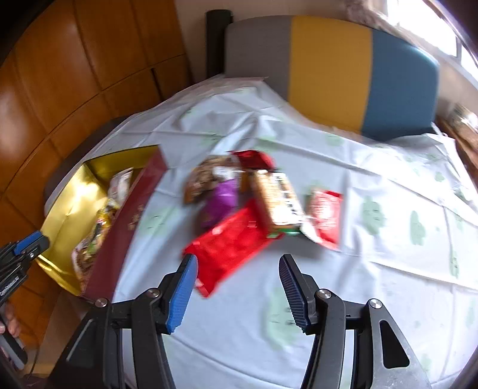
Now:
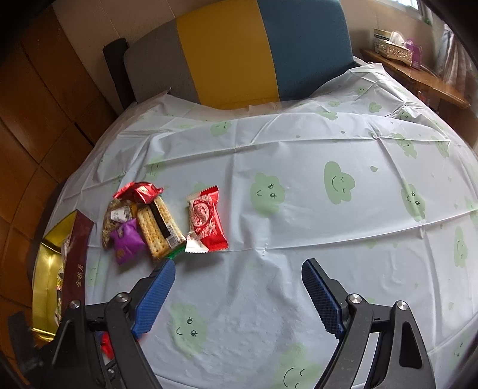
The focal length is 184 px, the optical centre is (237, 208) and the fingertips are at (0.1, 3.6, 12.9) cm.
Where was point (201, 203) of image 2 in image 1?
[325, 199]
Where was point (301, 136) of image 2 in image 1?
[398, 180]
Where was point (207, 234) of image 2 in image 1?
[325, 229]
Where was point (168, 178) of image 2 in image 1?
[283, 160]
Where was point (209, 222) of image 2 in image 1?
[331, 219]
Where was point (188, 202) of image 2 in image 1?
[310, 192]
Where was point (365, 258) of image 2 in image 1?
[421, 291]
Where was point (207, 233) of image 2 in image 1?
[326, 228]
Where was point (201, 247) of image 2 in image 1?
[317, 237]
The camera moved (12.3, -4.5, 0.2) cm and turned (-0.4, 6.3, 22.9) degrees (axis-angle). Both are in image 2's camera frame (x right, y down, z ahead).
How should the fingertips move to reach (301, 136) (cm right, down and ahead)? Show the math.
In image 1: (398, 180)
Lens distortion: too large to triangulate
Depth by eye ≈ 26.8 cm
Right of the camera ≈ 10.3 cm
Down from the camera ≈ -11.7 cm
From the fingertips = (right, down, depth) − fingertips = (10.3, -11.7, 26.8) − (0.1, 3.6, 12.9) = (10.2, -15.3, 13.9) cm
Would the fingertips close on that exact spot? no
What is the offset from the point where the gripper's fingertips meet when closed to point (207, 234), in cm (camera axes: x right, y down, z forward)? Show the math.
In image 1: (325, 229)
Lens distortion: too large to triangulate
Depth by eye ≈ 20.2 cm
Right of the camera = (x − centre x) × depth / focal length = (207 − 237) × 20.2 / 184 = -3.3 cm
Down from the camera = (y − centre y) × depth / focal length = (234 − 208) × 20.2 / 184 = 2.9 cm
From the fingertips = (right, down, depth) − fingertips = (-3.3, 2.9, 20.2) − (0.1, 3.6, 12.9) = (-3.4, -0.7, 7.3) cm
Would the fingertips close on that exact spot? no
